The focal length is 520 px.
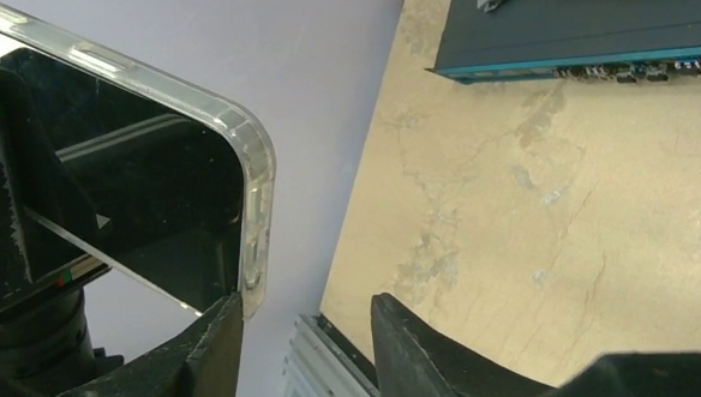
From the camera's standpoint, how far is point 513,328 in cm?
47.0

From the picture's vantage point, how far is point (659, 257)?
375mm

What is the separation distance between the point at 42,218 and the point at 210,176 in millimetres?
92

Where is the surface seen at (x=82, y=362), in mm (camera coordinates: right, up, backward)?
(-140, -86, -264)

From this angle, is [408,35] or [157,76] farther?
[408,35]

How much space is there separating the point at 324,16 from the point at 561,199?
0.405 metres

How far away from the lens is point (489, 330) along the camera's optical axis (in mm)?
493

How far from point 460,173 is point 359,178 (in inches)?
7.83

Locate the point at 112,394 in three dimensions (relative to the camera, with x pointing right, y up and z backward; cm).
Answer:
(-3.3, -2.7, -7.1)

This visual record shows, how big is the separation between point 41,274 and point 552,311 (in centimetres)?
38.1

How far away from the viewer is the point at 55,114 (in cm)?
14.3

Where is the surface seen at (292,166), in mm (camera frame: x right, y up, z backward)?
(-82, 45, -721)

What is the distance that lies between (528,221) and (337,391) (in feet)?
1.151

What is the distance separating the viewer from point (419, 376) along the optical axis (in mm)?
84

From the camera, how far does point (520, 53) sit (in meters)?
0.457

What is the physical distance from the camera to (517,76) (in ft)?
1.653

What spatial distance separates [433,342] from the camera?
0.331 ft

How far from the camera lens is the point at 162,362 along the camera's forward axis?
3.43 inches

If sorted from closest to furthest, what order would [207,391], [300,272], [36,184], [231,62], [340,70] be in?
[207,391], [36,184], [231,62], [340,70], [300,272]

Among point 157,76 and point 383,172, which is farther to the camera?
point 383,172

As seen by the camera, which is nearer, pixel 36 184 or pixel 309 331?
pixel 36 184

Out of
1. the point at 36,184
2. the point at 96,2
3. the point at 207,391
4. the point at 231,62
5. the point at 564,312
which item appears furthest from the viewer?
the point at 231,62

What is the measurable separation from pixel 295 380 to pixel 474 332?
360mm
